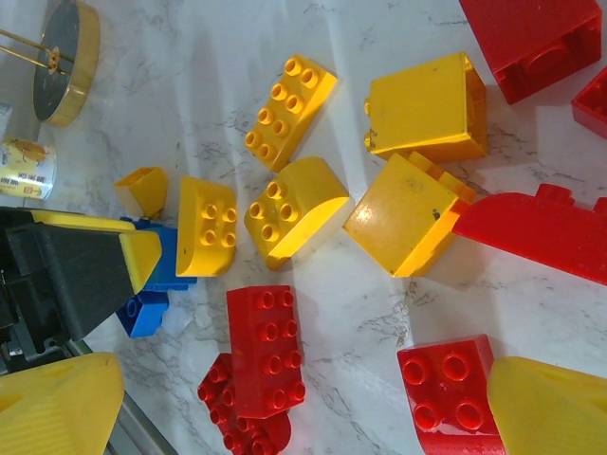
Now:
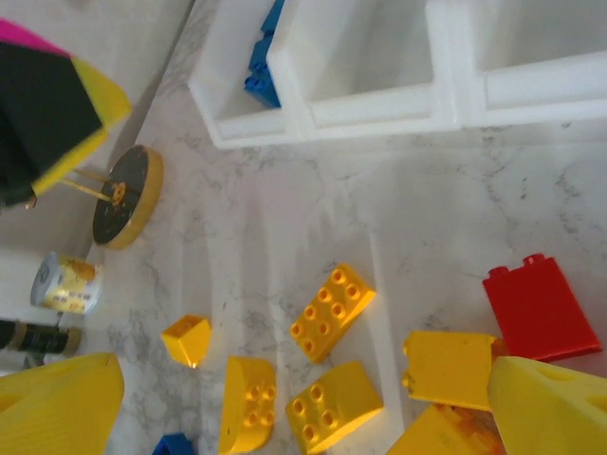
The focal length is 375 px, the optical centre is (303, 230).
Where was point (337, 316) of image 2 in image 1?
[292, 109]
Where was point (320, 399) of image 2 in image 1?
[277, 195]
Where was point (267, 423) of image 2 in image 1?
[229, 245]
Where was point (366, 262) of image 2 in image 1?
[324, 49]
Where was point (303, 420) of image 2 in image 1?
[261, 221]
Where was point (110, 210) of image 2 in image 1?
[48, 81]
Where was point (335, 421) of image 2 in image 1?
[294, 213]
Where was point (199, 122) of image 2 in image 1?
out of view
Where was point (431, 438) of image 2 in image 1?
[395, 187]
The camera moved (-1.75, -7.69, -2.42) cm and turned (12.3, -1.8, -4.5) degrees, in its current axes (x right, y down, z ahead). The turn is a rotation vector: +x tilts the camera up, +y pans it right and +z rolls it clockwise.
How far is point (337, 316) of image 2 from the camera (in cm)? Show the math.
In image 1: (292, 109)
Lens distortion: small
Corrected for the turn = (292, 109) rotated by (-12.3, 1.8, 4.5) degrees = (310, 193)
Disparity in y = 193 - 316 = -123 px
Pixels from centre = 193 - 230 = -37 px
Depth = (focal length * move down - pixels from centre * move ahead) / disparity = (375 * (-7.69) - (-37) * (-2.42)) / (-123) = (-2883.75 - 89.54) / (-123) = -2973.29 / (-123) = 24.2 cm
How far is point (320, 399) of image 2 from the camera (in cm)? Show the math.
In image 1: (277, 195)
Lens distortion: small
Corrected for the turn = (277, 195) rotated by (-12.3, 1.8, 4.5) degrees = (288, 274)
Disparity in y = 274 - 399 = -125 px
Pixels from centre = 274 - 230 = 44 px
Depth = (focal length * move down - pixels from centre * move ahead) / disparity = (375 * (-7.69) - 44 * (-2.42)) / (-125) = (-2883.75 - (-106.48)) / (-125) = -2777.27 / (-125) = 22.2 cm
